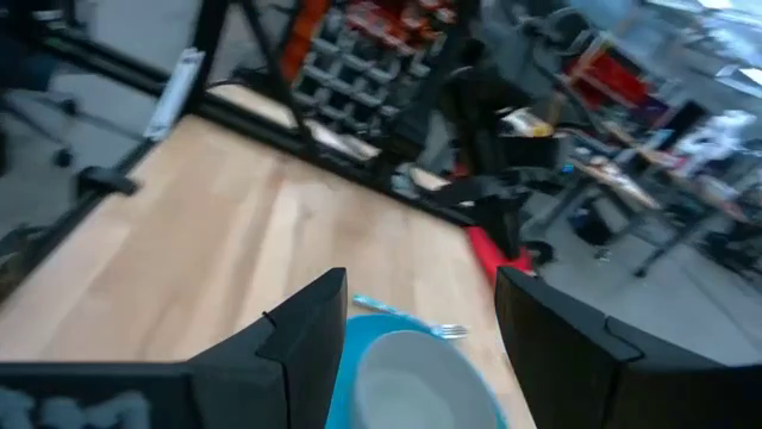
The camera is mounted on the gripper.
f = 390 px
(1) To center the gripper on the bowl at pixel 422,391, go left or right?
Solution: Right, as far as I can tell.
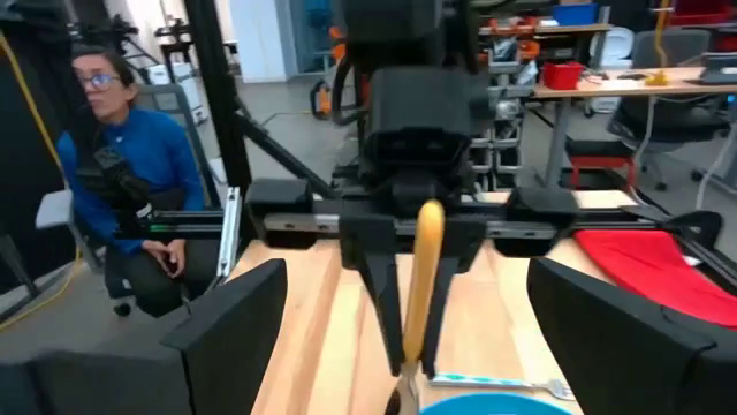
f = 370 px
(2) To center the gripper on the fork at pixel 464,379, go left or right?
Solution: Right, as far as I can tell.
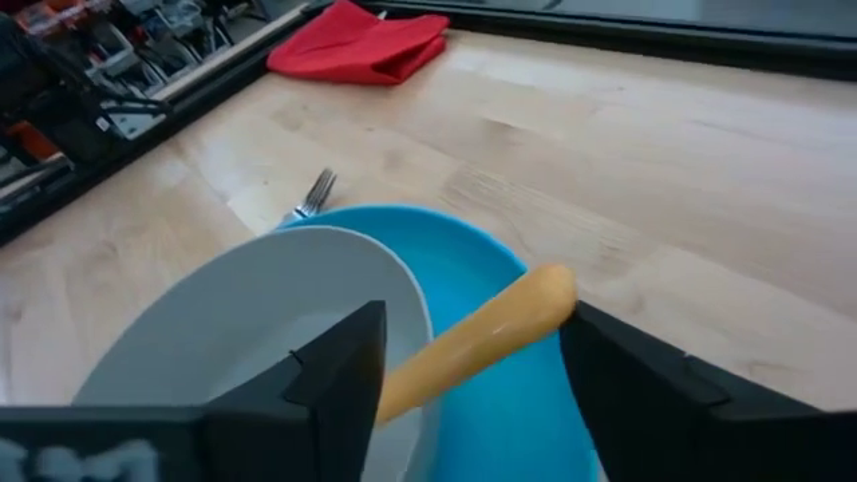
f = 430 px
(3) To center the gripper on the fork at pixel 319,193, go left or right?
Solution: Left, as far as I can tell.
